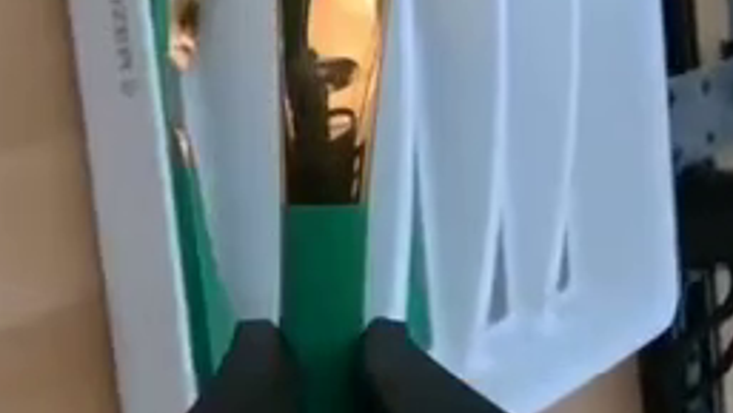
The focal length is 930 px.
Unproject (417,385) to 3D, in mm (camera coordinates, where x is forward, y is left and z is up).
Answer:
(87, -4, -17)

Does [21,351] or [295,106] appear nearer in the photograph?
[295,106]

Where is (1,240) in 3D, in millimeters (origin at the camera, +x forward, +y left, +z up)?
(238, 98, -9)

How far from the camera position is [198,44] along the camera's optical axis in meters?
0.276

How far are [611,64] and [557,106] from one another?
0.146 feet

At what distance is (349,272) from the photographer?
100 millimetres

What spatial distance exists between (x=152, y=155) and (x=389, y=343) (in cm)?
15.7

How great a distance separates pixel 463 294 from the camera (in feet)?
1.298

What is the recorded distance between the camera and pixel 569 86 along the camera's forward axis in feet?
1.382

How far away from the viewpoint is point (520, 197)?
42.6 centimetres

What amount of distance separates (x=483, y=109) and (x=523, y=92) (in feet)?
0.133

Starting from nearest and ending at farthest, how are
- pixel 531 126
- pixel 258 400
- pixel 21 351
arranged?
pixel 258 400 < pixel 21 351 < pixel 531 126

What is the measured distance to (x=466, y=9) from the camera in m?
0.372

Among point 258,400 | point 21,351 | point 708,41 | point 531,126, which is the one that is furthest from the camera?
point 708,41

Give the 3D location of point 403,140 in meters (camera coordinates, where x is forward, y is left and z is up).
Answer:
(0.364, -0.013, 0.025)

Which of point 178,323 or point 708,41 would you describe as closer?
point 178,323

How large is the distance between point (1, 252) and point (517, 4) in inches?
10.17

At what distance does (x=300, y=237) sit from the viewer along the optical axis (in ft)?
0.325

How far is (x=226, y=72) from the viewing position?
28.7 cm

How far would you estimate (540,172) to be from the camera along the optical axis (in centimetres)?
42.6

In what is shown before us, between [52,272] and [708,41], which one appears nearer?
[52,272]

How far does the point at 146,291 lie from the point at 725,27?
0.517 m

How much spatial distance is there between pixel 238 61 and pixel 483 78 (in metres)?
0.128
